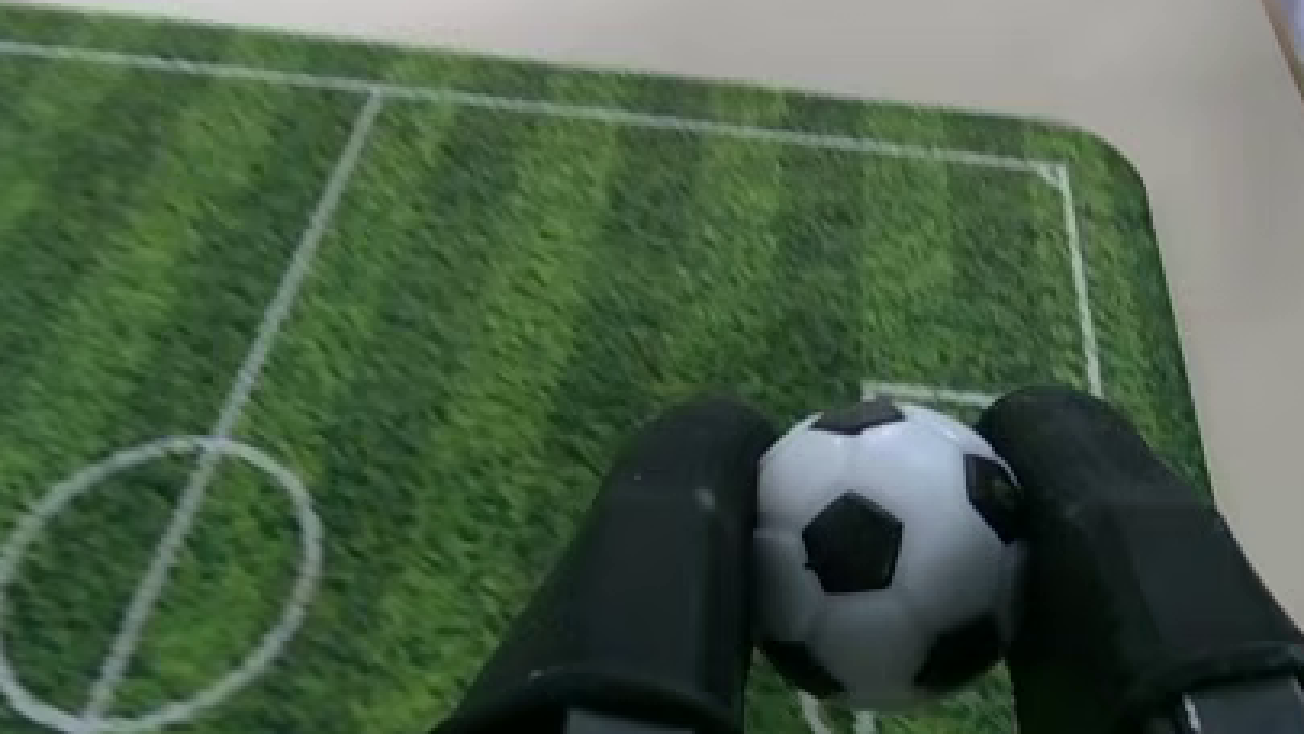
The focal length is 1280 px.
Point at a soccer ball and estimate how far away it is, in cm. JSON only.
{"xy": [877, 548], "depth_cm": 8.3}
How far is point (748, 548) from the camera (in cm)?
8.1
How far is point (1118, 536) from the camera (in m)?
0.074
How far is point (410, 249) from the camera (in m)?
0.177
